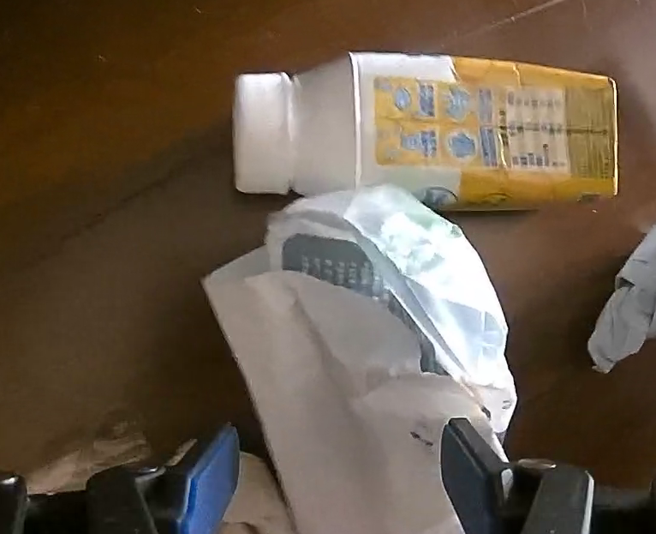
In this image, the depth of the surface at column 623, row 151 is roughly 10.2 in.
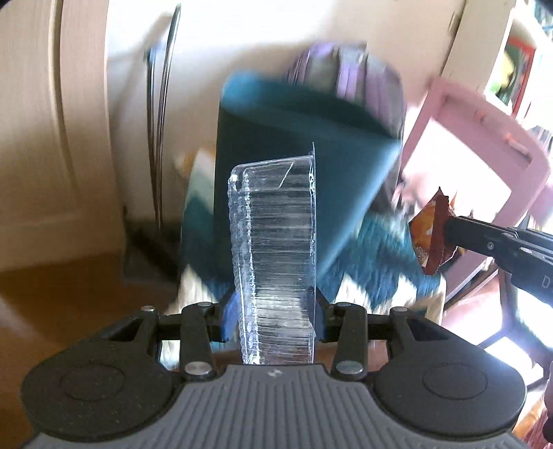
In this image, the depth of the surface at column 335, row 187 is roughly 10.7 in.
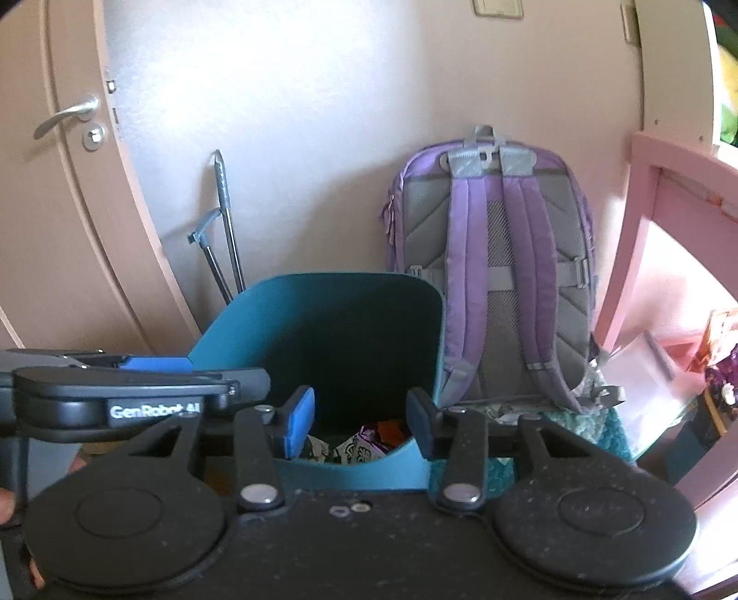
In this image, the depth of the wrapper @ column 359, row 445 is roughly 15.9 in.
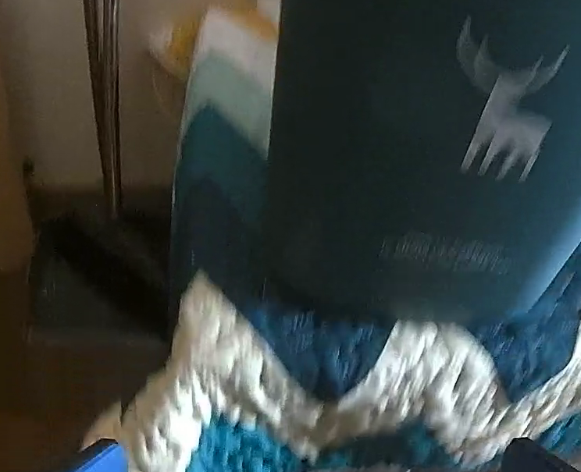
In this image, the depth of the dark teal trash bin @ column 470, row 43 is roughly 8.6 in.
